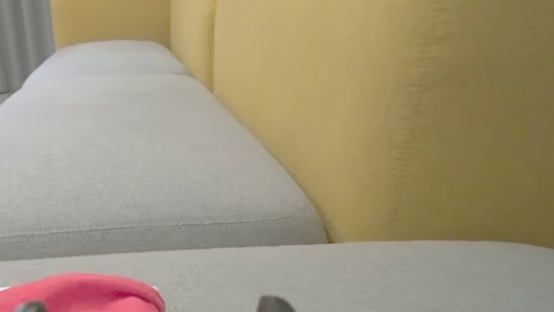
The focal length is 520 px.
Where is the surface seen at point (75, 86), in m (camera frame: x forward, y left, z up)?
(1.227, 0.474, 0.174)

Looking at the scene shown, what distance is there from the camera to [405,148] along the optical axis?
0.586 metres

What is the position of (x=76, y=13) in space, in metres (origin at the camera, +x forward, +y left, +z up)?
(2.619, 0.985, 0.717)

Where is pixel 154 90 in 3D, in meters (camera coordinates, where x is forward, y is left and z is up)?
(1.201, 0.276, 0.150)

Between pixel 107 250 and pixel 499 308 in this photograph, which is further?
pixel 107 250

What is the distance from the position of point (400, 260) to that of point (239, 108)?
31.46 inches

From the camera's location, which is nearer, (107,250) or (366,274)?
(366,274)

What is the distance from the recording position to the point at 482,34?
0.552m

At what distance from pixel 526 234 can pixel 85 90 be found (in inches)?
35.98

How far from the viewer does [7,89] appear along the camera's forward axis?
10.971 ft

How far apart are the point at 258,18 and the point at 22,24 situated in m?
2.784

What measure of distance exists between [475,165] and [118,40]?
2.246m

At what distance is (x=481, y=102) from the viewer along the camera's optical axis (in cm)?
56.7

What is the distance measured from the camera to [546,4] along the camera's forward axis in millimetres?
556

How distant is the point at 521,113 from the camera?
577 millimetres

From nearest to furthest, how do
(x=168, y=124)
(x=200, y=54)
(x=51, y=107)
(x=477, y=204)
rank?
1. (x=477, y=204)
2. (x=168, y=124)
3. (x=51, y=107)
4. (x=200, y=54)

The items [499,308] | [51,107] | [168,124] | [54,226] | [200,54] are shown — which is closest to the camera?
[499,308]

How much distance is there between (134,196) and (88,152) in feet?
0.492

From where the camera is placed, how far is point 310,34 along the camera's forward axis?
30.95 inches

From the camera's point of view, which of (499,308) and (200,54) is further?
(200,54)

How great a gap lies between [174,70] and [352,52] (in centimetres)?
110.9

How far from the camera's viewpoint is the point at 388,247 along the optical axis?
1.582 ft

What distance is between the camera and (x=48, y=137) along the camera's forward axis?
0.774 metres
